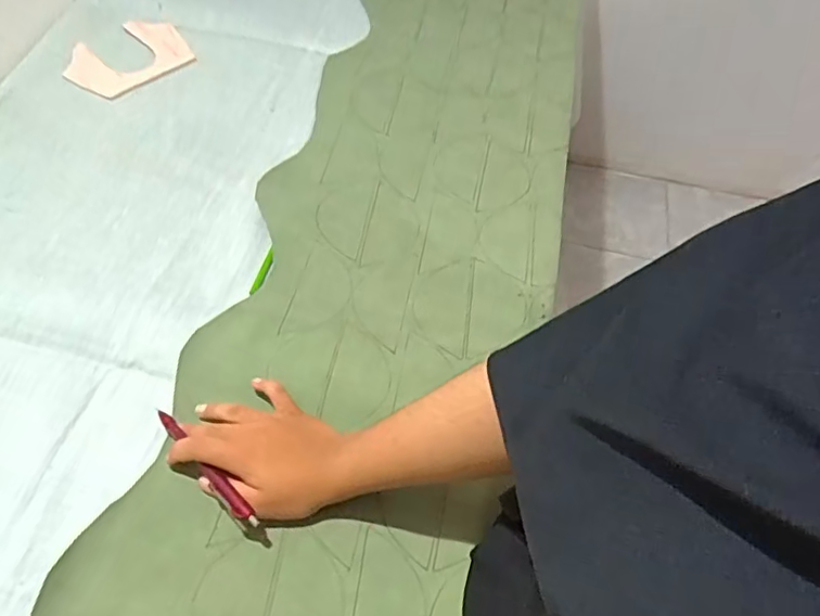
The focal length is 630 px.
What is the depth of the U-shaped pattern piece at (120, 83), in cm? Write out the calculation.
Opposite edges: (65, 78), (175, 27)
True span across the line of sight ≈ 15.3 cm
Span in pixels = √((175 − 65)² + (78 − 27)²) = 121 px
Depth = focal length × true span ÷ span in pixels = 630 × 15.3 ÷ 121 = 79.7 cm
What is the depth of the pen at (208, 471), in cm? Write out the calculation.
Opposite edges: (161, 410), (255, 527)
True span across the line of sight ≈ 11.8 cm
Span in pixels = √((255 − 161)² + (527 − 410)²) = 150 px
Depth = focal length × true span ÷ span in pixels = 630 × 11.8 ÷ 150 = 49.6 cm
